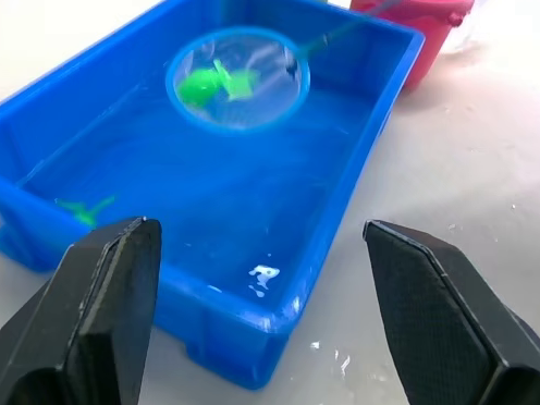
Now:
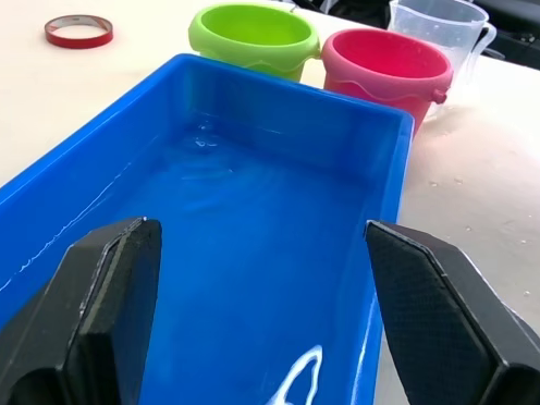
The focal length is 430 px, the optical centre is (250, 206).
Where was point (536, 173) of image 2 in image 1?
out of view
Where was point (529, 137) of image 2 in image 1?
out of view
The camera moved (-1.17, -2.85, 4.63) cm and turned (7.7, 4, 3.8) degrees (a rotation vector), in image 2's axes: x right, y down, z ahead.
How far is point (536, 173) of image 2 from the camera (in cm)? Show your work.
Match in image 1: out of view, so can't triangulate
Depth ≈ 42.0 cm
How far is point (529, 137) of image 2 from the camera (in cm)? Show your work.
Match in image 1: out of view, so can't triangulate
Depth ≈ 47.8 cm
